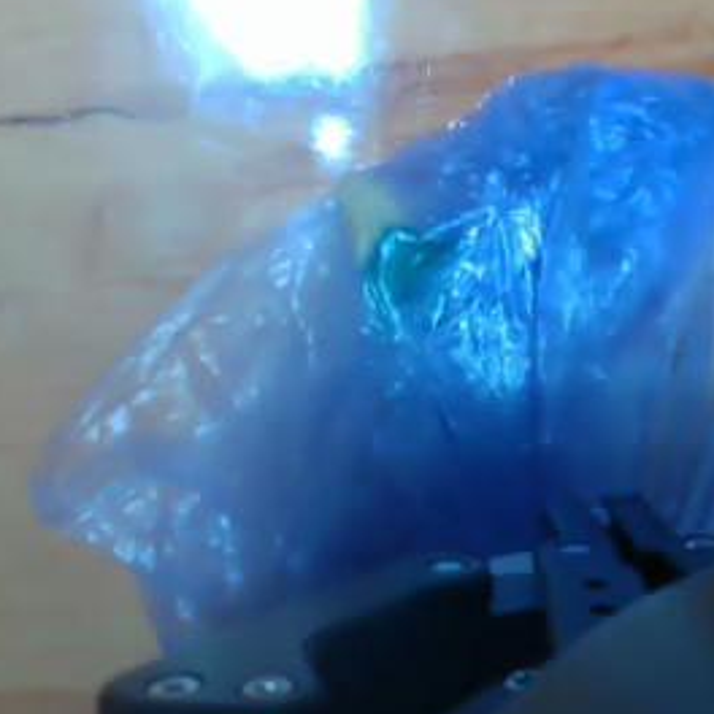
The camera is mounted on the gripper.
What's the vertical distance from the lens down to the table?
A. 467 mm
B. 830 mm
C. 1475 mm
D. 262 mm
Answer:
A.
